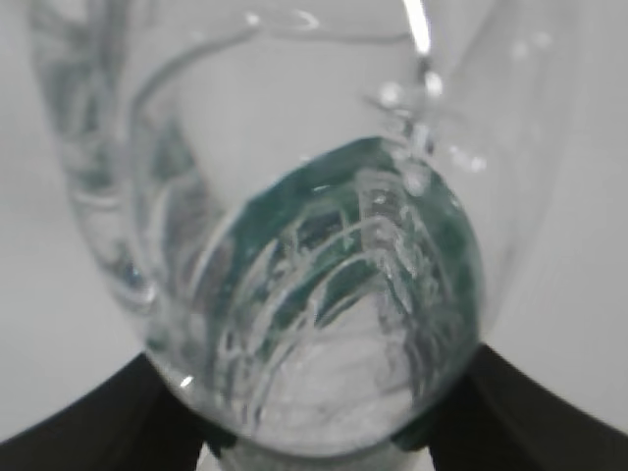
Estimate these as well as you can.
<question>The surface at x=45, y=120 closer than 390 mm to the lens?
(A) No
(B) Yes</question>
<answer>(B) Yes</answer>
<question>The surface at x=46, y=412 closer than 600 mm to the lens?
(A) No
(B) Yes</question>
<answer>(B) Yes</answer>
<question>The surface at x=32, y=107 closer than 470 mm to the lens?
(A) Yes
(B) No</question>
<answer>(A) Yes</answer>
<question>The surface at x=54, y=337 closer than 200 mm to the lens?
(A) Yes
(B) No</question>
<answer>(B) No</answer>
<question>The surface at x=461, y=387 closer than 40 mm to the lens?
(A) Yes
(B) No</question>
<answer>(B) No</answer>
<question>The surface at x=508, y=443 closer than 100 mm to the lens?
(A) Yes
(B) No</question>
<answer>(A) Yes</answer>
